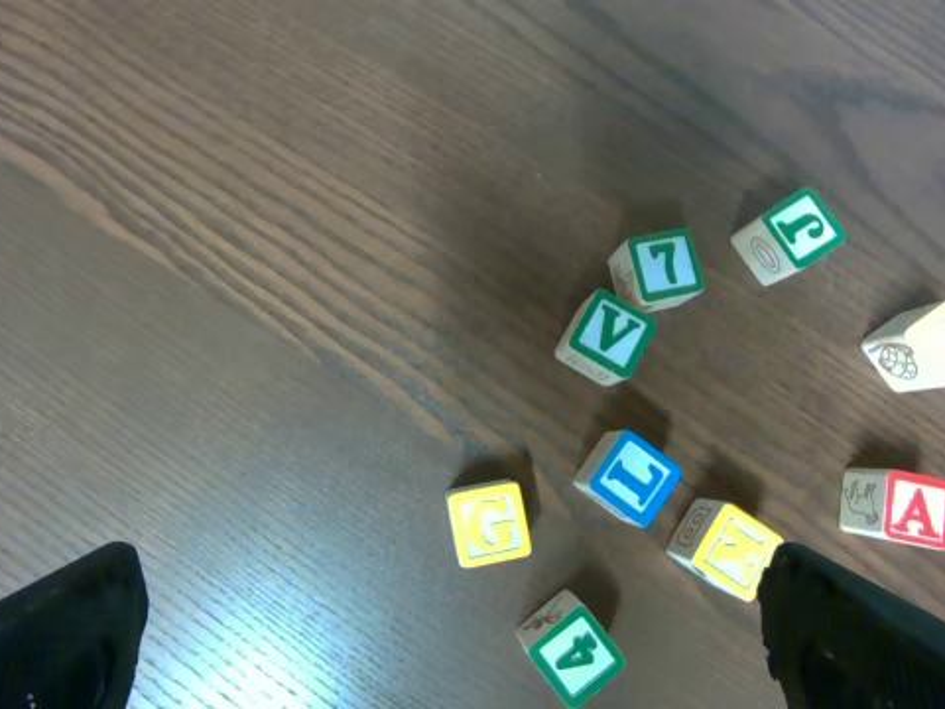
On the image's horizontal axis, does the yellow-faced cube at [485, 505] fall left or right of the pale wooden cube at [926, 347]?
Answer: Left
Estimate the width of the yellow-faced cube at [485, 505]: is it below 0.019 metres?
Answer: No
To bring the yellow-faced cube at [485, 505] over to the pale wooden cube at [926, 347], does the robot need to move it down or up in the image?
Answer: Up
